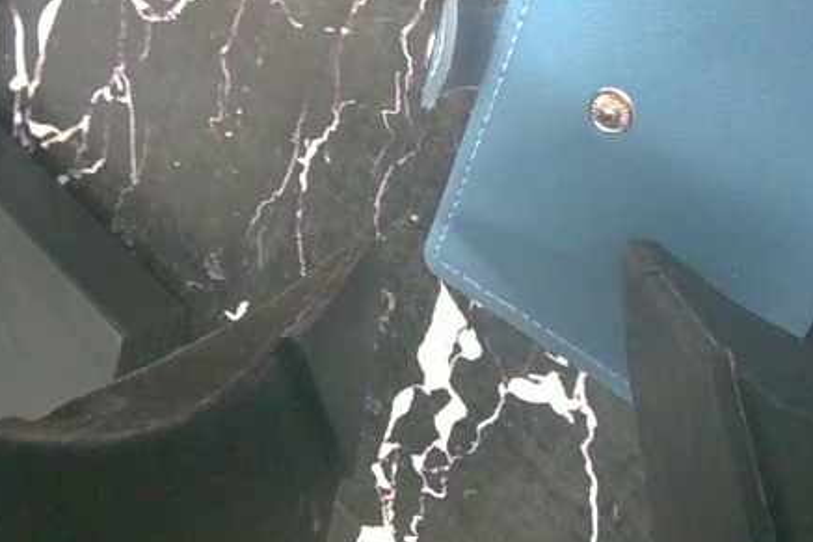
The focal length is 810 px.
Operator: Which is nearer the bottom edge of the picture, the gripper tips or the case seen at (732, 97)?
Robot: the gripper tips
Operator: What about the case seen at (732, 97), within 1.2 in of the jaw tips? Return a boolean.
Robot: false
